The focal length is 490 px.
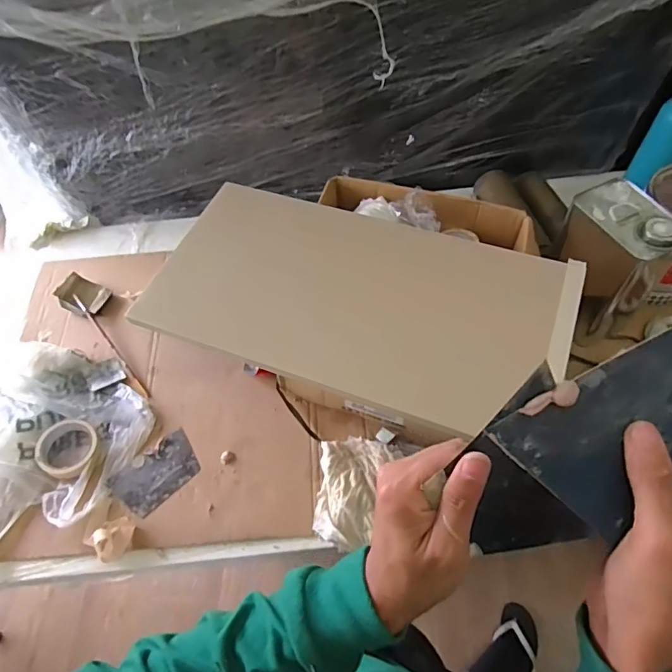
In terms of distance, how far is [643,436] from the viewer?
284 millimetres

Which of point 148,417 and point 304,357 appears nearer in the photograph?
point 148,417

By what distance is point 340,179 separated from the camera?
0.890 metres

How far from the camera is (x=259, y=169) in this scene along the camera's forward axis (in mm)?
1084

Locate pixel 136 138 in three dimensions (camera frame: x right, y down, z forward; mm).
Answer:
(-403, -400, 993)

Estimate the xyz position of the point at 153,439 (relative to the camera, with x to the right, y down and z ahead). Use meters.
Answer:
(-0.314, 0.178, 0.844)

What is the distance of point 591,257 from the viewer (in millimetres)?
879

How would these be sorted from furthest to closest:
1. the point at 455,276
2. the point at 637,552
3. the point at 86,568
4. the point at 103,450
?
1. the point at 455,276
2. the point at 103,450
3. the point at 86,568
4. the point at 637,552

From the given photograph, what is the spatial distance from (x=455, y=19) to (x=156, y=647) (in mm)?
944

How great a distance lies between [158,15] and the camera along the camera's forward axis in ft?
2.493

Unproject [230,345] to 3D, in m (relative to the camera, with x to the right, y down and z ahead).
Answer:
(-0.195, 0.018, 0.904)

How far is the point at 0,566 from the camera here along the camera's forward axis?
0.754 m

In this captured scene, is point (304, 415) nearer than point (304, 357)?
Yes

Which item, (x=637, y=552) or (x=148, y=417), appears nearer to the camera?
(x=637, y=552)

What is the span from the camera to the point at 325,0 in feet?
2.494

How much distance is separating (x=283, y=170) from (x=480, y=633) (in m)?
1.288

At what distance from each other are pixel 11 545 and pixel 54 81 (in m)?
0.814

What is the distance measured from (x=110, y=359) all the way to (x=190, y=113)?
0.501 m

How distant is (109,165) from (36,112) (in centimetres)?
15.4

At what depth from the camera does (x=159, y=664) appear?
14.50 inches

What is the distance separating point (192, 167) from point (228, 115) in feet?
0.491

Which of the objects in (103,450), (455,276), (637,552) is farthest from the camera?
(455,276)

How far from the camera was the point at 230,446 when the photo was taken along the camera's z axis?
0.840 meters
